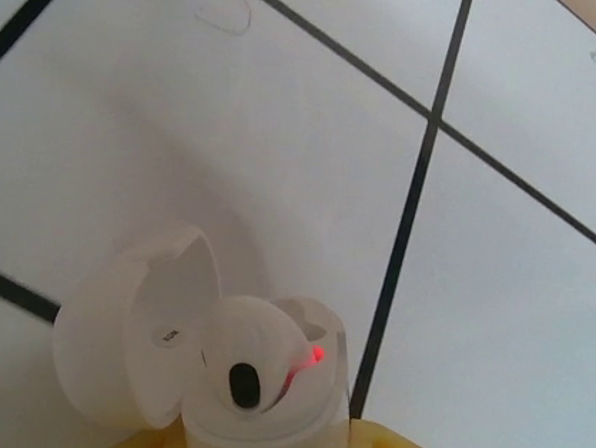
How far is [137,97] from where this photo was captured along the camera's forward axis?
121mm

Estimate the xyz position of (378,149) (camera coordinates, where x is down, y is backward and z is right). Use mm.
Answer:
(-20, -152, 21)

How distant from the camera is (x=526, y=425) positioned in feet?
0.471

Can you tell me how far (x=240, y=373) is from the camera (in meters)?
0.066

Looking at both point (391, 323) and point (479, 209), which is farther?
point (479, 209)

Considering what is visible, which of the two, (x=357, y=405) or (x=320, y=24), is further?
(x=320, y=24)

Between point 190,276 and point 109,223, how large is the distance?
0.028m

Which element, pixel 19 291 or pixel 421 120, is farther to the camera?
pixel 421 120

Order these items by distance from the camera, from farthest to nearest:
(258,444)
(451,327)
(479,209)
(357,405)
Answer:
(479,209)
(451,327)
(357,405)
(258,444)

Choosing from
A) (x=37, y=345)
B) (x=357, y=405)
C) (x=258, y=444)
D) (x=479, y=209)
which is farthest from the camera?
(x=479, y=209)

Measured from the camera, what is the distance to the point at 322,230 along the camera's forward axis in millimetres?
133

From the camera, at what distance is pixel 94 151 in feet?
0.365

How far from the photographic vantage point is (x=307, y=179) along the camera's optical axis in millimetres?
136

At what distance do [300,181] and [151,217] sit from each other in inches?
1.51

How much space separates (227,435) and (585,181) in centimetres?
17.0

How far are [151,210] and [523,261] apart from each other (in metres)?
0.108

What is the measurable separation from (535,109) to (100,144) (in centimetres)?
14.7

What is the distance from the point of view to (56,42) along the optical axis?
116 millimetres

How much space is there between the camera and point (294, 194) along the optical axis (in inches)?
5.23

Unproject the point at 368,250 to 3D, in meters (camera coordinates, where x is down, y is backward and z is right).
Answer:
(0.006, -0.138, 0.017)

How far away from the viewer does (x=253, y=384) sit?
0.217 ft

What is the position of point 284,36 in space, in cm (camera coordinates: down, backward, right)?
(-4.9, -14.9, -0.4)

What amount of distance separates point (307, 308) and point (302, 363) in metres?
0.018
